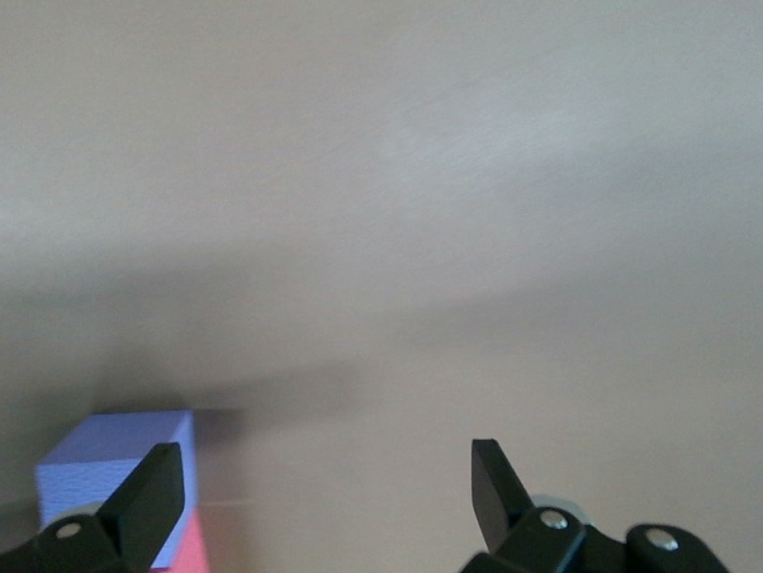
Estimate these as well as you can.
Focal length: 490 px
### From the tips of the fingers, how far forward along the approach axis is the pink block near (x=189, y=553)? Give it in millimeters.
~119 mm.

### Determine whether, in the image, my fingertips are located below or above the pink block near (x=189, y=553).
Above.

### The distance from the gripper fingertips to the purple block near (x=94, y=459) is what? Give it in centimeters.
~14.6 cm.

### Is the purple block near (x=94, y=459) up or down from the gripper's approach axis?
Down.

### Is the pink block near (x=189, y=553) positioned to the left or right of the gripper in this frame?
Left.

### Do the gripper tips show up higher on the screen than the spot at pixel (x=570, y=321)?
No.

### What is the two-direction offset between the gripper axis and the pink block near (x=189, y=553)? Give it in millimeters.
92 mm to the left, 127 mm down.

